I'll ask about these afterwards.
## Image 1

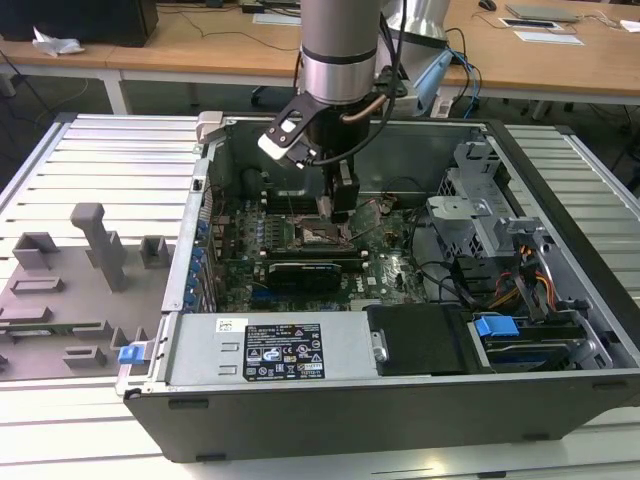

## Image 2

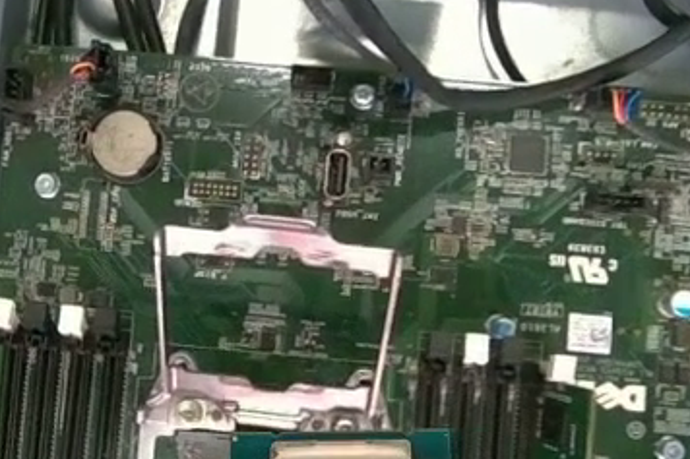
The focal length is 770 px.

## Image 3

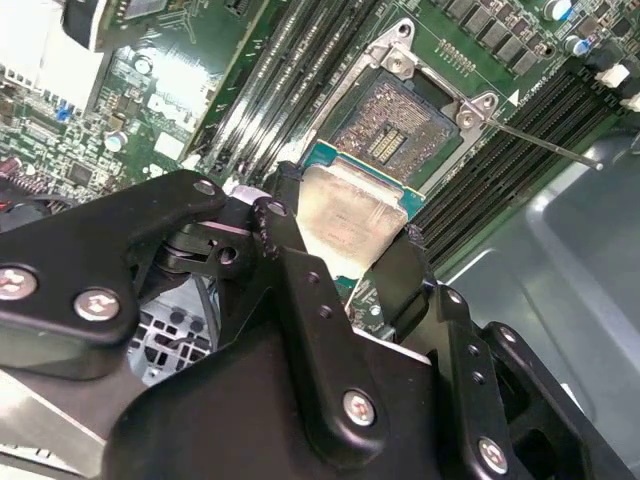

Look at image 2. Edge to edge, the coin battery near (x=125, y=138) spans 21 mm.
